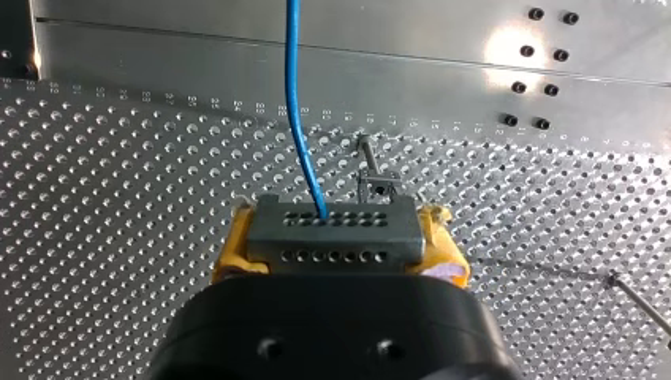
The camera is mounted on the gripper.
Measured from the camera, the spot at pixel (307,91) is 42.1 centimetres away.
Comparing the spot at pixel (605,296) and the spot at pixel (223,21), the smaller distance from the camera belongs to the spot at pixel (223,21).
Seen from the camera, the spot at pixel (613,292) lies at a depth of 50.3 centimetres.
Looking through the camera, the spot at pixel (67,212) is about 45.9 centimetres away.
Depth-wise, of the spot at pixel (621,97) and the spot at pixel (598,357), the nearer is the spot at pixel (621,97).
